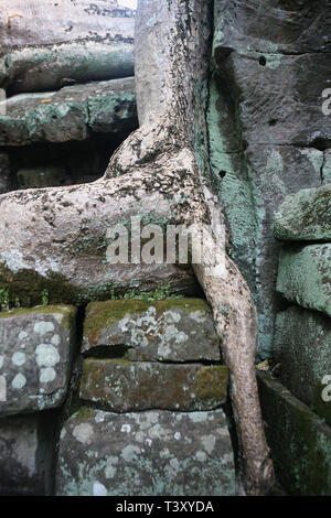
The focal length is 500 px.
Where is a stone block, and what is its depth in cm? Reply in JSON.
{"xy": [145, 454], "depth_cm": 142.2}
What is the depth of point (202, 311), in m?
1.587
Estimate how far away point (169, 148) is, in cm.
195.6
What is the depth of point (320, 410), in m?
1.512
